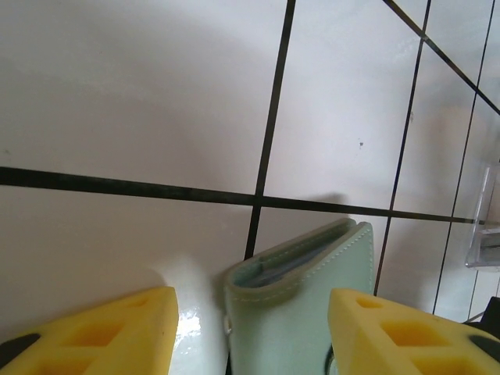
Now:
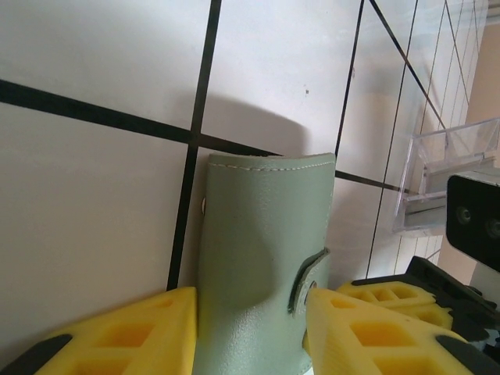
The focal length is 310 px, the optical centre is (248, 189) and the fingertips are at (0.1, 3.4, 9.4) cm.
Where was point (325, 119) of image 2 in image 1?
[381, 165]
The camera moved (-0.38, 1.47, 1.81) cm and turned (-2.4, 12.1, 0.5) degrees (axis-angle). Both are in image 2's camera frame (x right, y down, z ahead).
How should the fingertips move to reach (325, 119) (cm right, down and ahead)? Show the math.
In image 1: (381, 165)
Lens distortion: small
Without the rotation = (381, 165) rotated by (2.4, -12.1, -0.5) degrees = (309, 153)
Parallax in y = 153 - 119 = 34 px
Pixels from centre = 153 - 189 = -36 px
Depth = (focal length · move down - pixels from centre · move ahead) / parallax = (310 · 1.47 - (-36) · 1.81) / 34 = (455.7 - (-65.16)) / 34 = 520.86 / 34 = 15.3 cm
Right of the camera = (x - centre x) · depth / focal length = (325 - 248) · 15.3 / 310 = 3.8 cm
Down from the camera = (y - centre y) · depth / focal length = (119 - 189) · 15.3 / 310 = -3.5 cm
From the fingertips = (right, down, depth) - fingertips = (3.8, -3.5, 15.3) - (0.1, 3.4, 9.4) = (3.7, -6.9, 5.9) cm
Between the fingers? no
